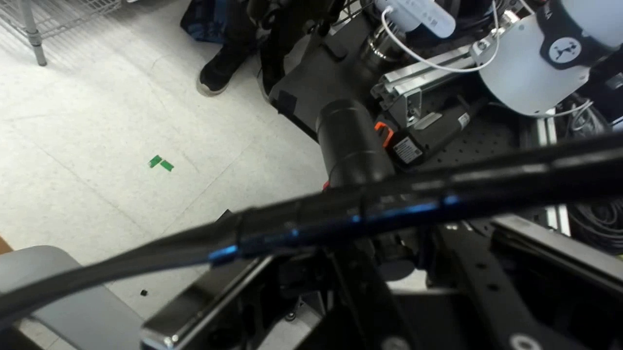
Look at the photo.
Query: distance camera point (x=433, y=70)
Result: around 0.585m
Query: distance camera point (x=352, y=34)
Result: around 0.615m
Query: distance camera point (x=91, y=318)
Result: around 0.379m
Query: distance camera point (x=127, y=325)
Result: around 0.386m
Query: distance camera point (x=335, y=68)
Result: around 0.554m
Query: distance camera point (x=496, y=131)
Result: around 0.636m
